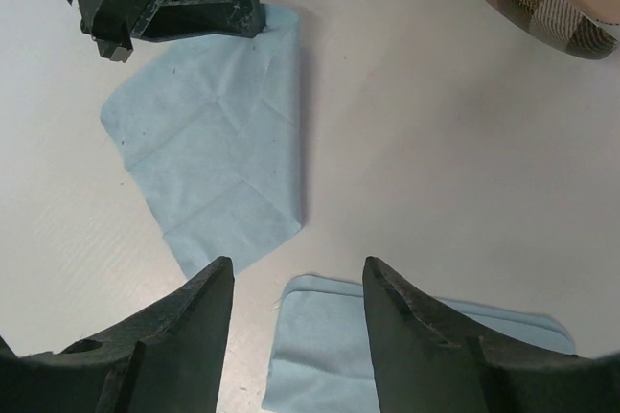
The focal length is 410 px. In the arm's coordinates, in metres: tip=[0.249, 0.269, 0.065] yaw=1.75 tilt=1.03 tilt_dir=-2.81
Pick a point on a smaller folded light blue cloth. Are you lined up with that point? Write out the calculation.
Smaller folded light blue cloth: pixel (324, 353)
Spot straight below the gripper: (329, 265)
Error right in the picture ≈ -0.002 m
Error up in the picture ≈ -0.043 m
Picture right, in the arm's axes = (cos(yaw), sin(yaw)) = (cos(1.75), sin(1.75)) = (-0.178, 0.984)
Picture up, in the arm's axes = (-sin(yaw), cos(yaw)) = (-0.984, -0.178)
Move = error right * picture right + error up * picture up = -0.002 * (-0.178, 0.984) + (-0.043) * (-0.984, -0.178) = (0.043, 0.006) m
Target = tip + move = (0.249, 0.269) + (0.043, 0.006) = (0.292, 0.275) m
Length of the move = sqrt(0.043^2 + 0.006^2) = 0.043 m
Lined up (within 0.02 m)? 0.043 >= 0.02, so no
